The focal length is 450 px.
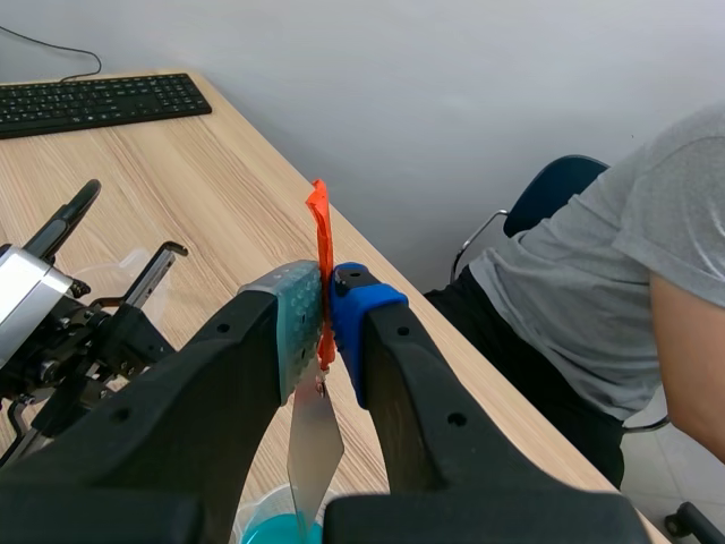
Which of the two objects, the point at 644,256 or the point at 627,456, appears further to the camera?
the point at 627,456

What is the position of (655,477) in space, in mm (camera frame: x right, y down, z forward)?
(889, 648, 1360)

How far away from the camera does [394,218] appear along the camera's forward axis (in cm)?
109.4

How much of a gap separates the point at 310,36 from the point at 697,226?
0.684 m

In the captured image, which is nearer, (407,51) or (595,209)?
(595,209)

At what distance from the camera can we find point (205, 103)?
2.526 ft

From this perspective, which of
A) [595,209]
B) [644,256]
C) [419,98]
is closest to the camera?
[644,256]

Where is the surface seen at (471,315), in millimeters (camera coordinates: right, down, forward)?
(191, 86, 828)

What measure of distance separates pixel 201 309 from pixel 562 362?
578 millimetres

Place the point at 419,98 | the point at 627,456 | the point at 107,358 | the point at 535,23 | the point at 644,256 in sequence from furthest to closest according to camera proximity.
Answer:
the point at 627,456
the point at 419,98
the point at 535,23
the point at 644,256
the point at 107,358

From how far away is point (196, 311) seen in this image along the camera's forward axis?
1.654 ft

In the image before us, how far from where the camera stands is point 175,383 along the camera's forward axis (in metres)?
0.068

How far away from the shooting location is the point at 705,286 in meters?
0.508

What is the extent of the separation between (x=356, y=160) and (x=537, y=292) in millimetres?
482

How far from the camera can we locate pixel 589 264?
2.264ft

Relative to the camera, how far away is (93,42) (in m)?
0.825

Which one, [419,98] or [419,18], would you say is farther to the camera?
[419,98]

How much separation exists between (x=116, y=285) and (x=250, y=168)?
28.7 centimetres

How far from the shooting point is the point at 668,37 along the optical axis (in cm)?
77.7

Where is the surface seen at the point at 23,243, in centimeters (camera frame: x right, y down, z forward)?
(-40.1, -3.1, 50.6)

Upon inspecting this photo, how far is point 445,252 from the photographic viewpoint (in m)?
1.167

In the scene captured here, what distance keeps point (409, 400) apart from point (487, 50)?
87.6cm

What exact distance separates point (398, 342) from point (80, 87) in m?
0.832
